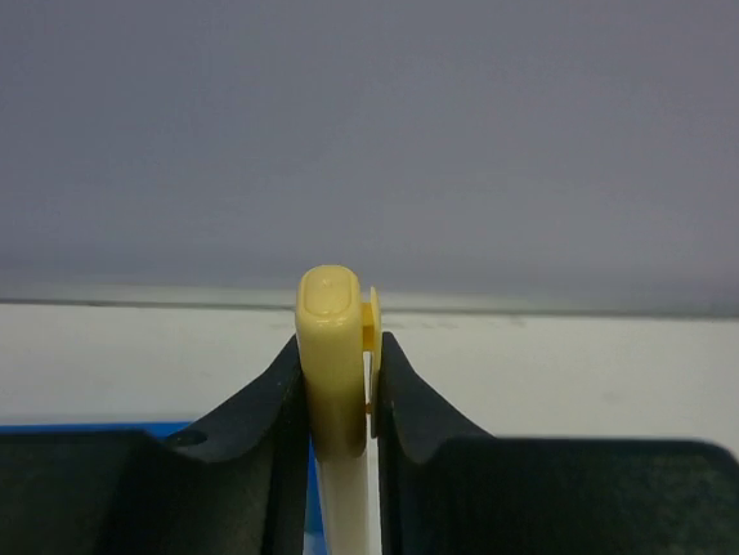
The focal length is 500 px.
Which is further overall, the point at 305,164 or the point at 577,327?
the point at 577,327

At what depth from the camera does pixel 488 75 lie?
388mm

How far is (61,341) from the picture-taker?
461 mm

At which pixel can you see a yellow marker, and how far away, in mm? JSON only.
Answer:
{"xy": [334, 437], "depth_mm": 125}

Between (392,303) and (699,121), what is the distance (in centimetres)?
34.4

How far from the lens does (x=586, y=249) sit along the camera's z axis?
0.60m

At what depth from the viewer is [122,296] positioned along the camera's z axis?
1.657 feet

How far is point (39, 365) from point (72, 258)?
0.366ft

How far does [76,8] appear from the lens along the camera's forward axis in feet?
1.02

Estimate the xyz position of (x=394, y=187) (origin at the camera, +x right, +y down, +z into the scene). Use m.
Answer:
(0.024, -0.085, 0.476)

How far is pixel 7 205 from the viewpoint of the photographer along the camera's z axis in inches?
17.12

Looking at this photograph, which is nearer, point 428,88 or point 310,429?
point 310,429

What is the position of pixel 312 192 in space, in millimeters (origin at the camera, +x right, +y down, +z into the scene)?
(-53, -79, 468)

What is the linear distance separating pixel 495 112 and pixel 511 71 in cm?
3.8

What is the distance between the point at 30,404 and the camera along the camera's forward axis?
1.388 feet

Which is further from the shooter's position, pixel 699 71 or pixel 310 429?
pixel 699 71

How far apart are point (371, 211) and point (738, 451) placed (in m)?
0.48

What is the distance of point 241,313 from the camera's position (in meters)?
0.52
